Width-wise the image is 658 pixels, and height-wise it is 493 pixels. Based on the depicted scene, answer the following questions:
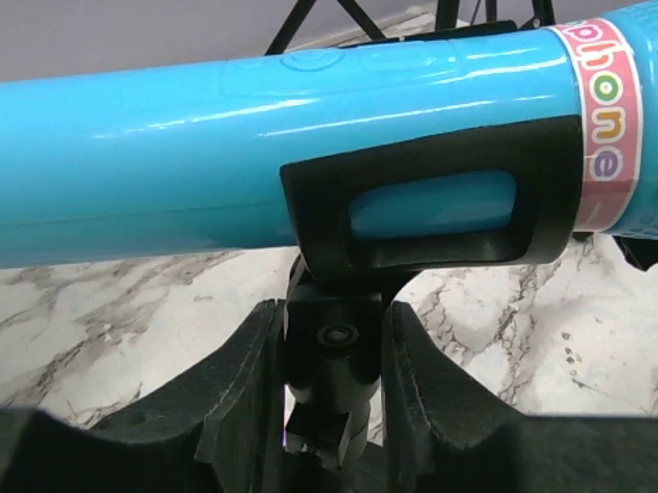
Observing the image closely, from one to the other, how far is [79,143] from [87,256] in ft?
0.066

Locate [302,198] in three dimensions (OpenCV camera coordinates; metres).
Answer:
(-0.004, -0.007, 0.084)

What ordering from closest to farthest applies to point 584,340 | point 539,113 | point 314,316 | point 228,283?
1. point 539,113
2. point 314,316
3. point 584,340
4. point 228,283

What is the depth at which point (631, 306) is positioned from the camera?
362 millimetres

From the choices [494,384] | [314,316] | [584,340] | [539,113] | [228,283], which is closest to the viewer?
[539,113]

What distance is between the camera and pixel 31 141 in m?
0.085

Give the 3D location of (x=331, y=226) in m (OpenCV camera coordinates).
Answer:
(0.000, -0.003, 0.087)

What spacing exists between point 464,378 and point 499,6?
0.703 meters

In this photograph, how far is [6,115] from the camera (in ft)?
0.283

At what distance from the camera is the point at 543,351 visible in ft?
1.101

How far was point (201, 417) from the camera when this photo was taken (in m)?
0.074

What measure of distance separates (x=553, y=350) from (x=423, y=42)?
0.965 ft

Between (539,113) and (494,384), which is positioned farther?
(494,384)

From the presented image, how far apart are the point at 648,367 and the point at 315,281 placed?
29.6 centimetres

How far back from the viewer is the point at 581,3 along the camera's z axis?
63.2cm

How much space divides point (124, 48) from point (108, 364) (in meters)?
0.346

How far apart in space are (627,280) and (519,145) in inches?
13.94

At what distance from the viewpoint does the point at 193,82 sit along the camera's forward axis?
87 mm

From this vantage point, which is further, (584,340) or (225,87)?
(584,340)

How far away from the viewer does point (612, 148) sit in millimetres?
82

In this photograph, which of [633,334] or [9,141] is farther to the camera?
[633,334]

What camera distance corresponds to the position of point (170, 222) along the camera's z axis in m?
0.088

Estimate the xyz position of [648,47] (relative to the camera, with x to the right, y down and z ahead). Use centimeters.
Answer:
(4.8, -3.0, 8.0)
